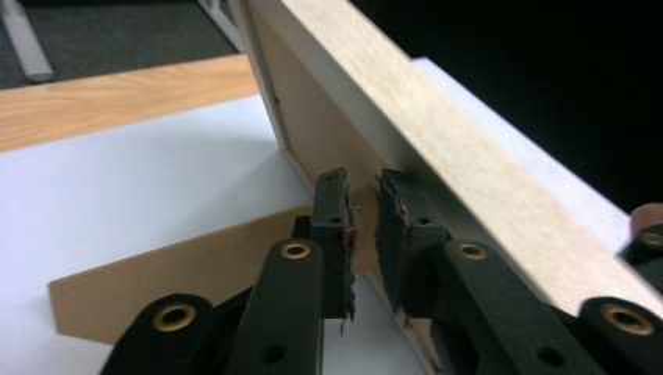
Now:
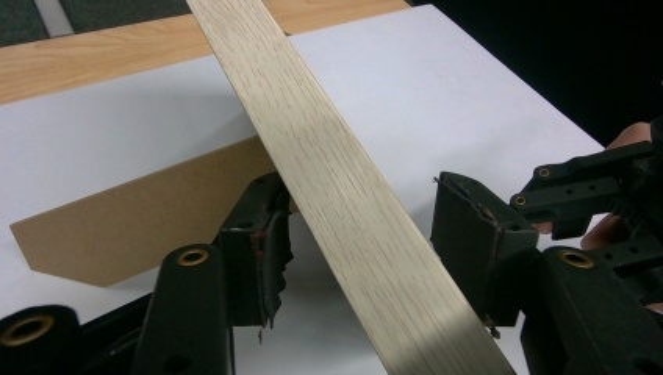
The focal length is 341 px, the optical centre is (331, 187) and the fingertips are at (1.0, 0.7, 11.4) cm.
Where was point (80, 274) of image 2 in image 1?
[116, 334]
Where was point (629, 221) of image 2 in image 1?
out of view
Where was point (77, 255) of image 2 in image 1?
[119, 315]
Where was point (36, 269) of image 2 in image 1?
[64, 332]
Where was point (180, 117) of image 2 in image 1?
[207, 164]
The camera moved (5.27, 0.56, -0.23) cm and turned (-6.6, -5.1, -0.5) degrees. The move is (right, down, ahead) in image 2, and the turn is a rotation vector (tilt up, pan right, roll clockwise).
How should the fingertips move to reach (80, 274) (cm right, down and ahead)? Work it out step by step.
Same point in image 1: (116, 334)
Lens distortion: small
With the camera's turn undone = (116, 334) rotated by (6.6, 5.1, 0.5) degrees = (163, 282)
Shift in x = 163 - 80 = 83 px
Pixels from centre = 163 - 331 = -168 px
Depth = (focal length × move right - pixels from centre × move ahead) / shift = (341 × 5.27 - (-168) × (-0.23)) / 83 = (1797.07 - 38.64) / 83 = 1758.43 / 83 = 21.2 cm
Right of the camera ≈ -15.8 cm
Down from the camera ≈ 5.4 cm
From the fingertips = (right, down, depth) - fingertips = (-15.8, 5.4, 21.2) - (1.0, 0.7, 11.4) = (-16.8, 4.7, 9.8) cm
If I closed now, would that point be between the fingertips? no
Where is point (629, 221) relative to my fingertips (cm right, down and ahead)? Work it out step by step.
Same point in image 1: out of view, so can't triangulate
Estimated depth ≈ 16.9 cm
Right of the camera = (x - centre x) × depth / focal length = (629 - 331) × 16.9 / 341 = 14.8 cm
Down from the camera = (y - centre y) × depth / focal length = (221 - 187) × 16.9 / 341 = 1.7 cm
From the fingertips = (right, down, depth) - fingertips = (14.8, 1.7, 16.9) - (1.0, 0.7, 11.4) = (13.8, 1.0, 5.5) cm
If I closed now, would that point be between the fingertips? no
